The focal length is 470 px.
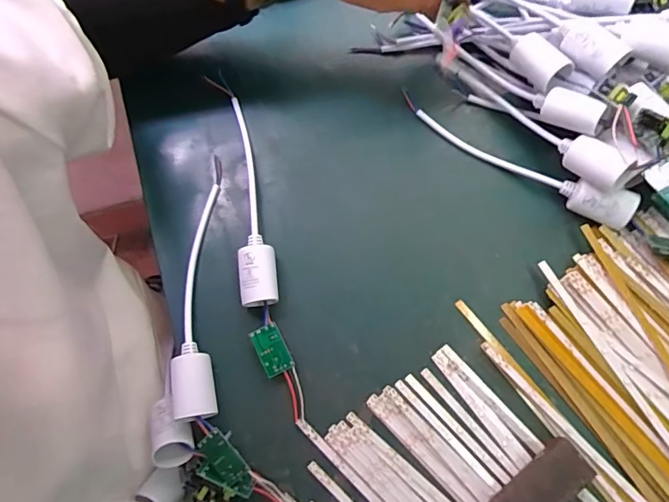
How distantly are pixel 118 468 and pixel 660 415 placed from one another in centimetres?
37.0

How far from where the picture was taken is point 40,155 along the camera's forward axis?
0.884 ft

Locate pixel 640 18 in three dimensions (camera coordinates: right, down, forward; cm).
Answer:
(23.3, -17.7, 36.1)

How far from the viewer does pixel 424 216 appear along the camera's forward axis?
0.386 m

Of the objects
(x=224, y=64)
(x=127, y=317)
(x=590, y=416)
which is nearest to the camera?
(x=590, y=416)

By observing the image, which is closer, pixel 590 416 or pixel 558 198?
pixel 590 416

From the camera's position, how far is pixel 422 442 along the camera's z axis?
34.0cm

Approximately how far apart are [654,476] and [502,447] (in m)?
0.104

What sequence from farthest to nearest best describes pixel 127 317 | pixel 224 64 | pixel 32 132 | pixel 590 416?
pixel 224 64 > pixel 127 317 > pixel 590 416 > pixel 32 132

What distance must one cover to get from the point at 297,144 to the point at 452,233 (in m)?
0.151

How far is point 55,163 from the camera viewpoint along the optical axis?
28.0cm

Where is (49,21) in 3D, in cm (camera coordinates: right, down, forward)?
(-17.6, -14.2, 29.3)

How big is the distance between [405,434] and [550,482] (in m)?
0.100

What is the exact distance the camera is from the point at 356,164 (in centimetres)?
40.0

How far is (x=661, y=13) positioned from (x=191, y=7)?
0.359 m

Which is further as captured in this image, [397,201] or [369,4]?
[397,201]

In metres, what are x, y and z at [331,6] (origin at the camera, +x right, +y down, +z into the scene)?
(-0.003, -0.230, 0.445)

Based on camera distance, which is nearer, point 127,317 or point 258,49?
point 127,317

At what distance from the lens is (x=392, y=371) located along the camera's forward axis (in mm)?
356

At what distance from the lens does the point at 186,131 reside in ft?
1.345

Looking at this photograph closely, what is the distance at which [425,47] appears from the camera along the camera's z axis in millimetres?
428

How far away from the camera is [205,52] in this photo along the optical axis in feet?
1.416

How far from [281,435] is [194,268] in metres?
0.145
